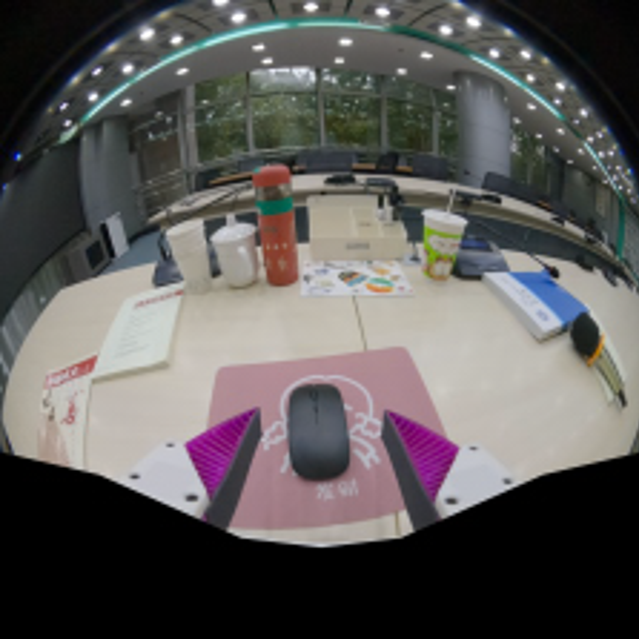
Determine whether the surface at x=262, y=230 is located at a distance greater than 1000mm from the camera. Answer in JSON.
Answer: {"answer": false}
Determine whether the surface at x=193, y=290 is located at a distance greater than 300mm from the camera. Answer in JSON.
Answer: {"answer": true}
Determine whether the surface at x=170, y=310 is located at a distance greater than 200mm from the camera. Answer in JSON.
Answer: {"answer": true}
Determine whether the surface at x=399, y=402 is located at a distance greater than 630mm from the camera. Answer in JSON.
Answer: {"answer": false}
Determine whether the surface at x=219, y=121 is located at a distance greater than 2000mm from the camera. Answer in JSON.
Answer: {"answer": true}
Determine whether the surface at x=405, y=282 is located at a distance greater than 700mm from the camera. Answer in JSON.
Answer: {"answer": false}
